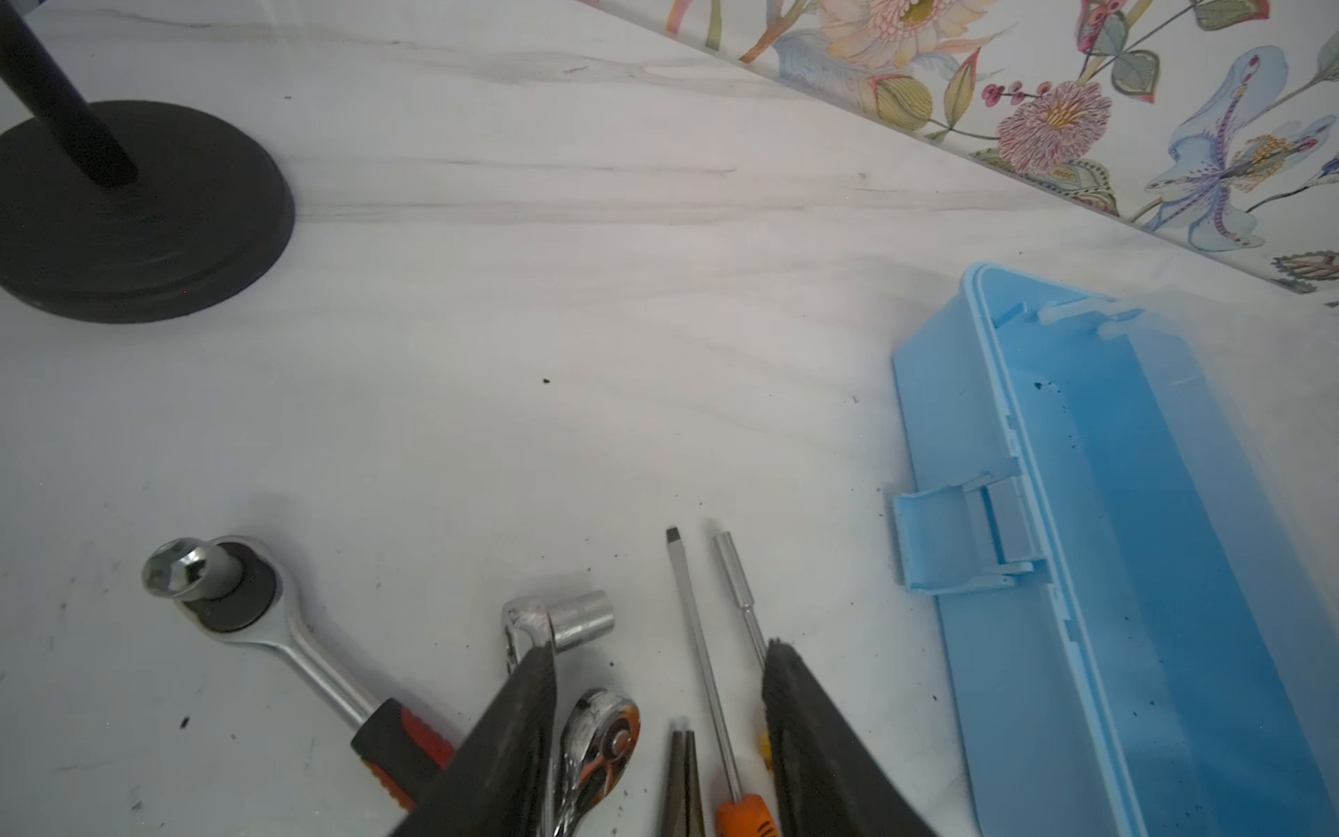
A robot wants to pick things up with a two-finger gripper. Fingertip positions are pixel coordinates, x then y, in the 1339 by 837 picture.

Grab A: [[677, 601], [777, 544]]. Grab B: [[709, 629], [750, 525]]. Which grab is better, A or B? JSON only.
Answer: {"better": "A", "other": "slips"}

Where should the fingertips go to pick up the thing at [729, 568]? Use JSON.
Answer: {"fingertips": [[702, 584], [758, 564]]}

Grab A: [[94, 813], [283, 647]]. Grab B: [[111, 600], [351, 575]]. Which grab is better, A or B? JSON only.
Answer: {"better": "B", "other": "slips"}

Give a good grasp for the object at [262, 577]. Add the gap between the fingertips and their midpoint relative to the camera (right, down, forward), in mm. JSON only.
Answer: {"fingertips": [[151, 668], [315, 540]], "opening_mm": 54, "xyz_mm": [-150, 64, 166]}

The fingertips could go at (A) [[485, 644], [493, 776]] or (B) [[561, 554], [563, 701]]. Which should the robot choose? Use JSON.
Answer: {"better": "B", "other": "slips"}

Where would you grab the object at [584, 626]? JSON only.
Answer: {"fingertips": [[555, 568], [561, 684]]}

